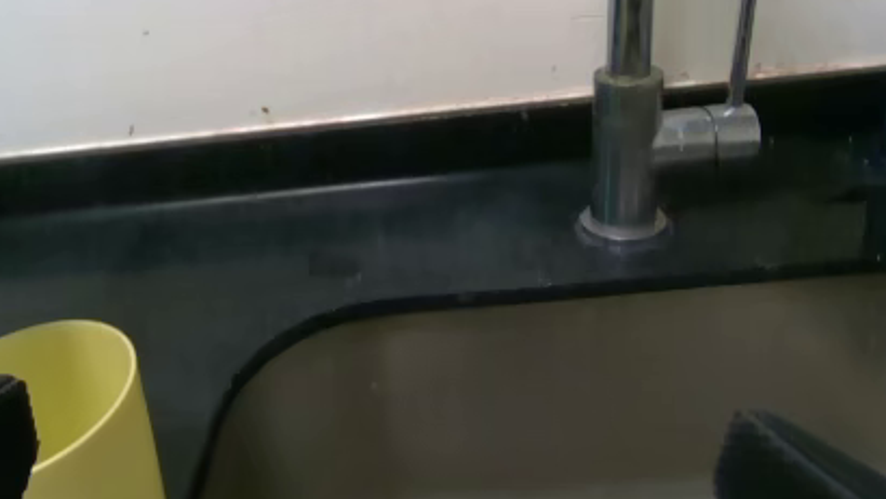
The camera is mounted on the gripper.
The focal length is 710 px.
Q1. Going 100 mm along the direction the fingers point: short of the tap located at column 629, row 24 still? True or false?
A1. True.

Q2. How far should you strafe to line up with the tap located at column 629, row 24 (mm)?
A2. 110 to the right

